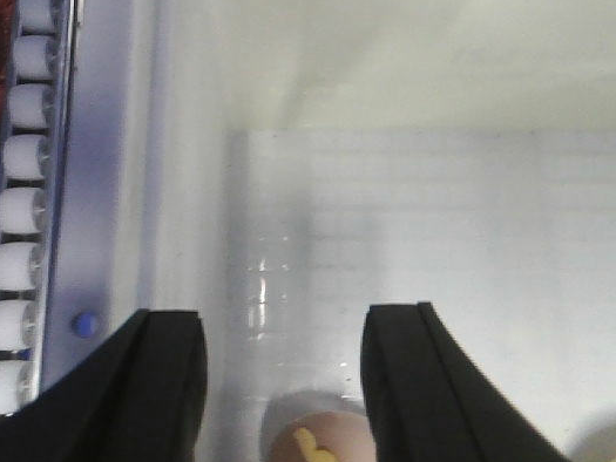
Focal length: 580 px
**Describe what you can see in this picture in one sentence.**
Two black gripper fingers reach over a pale, mostly empty container with a rounded pinkish-brown item with a yellow part near the bottom, beside a blue rail lined with white rollers on the left.

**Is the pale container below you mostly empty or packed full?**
Mostly empty

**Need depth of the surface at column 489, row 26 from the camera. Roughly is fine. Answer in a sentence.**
The z-distance from the camera to the surface at column 489, row 26 is 25 cm.

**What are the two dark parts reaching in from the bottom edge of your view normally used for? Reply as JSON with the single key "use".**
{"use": "gripping and picking up objects"}

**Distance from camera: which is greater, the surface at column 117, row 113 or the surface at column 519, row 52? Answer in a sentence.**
Measured from the camera, the farther of the surface at column 117, row 113 and the surface at column 519, row 52 is the surface at column 519, row 52.

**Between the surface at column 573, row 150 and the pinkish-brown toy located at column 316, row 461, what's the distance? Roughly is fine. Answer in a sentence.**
The pinkish-brown toy located at column 316, row 461 lies at a distance from the surface at column 573, row 150 of about 26 cm.

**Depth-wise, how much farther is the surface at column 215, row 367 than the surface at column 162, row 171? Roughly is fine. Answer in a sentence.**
How much farther the surface at column 215, row 367 is than the surface at column 162, row 171 from the camera: 16 cm.

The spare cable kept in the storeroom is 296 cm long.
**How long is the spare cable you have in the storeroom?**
The spare cable is 296 cm long.

